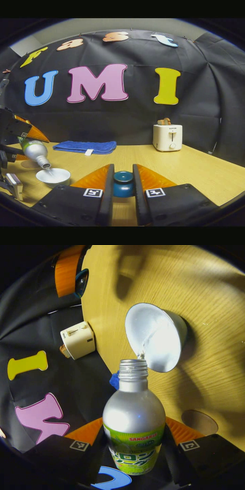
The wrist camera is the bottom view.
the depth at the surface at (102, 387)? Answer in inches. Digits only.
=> 21.6
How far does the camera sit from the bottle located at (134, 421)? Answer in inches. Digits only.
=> 3.0
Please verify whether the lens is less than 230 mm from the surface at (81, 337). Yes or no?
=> No
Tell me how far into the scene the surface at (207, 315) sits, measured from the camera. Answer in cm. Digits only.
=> 7.5
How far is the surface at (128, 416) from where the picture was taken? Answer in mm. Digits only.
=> 79
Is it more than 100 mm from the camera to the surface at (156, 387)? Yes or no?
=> Yes
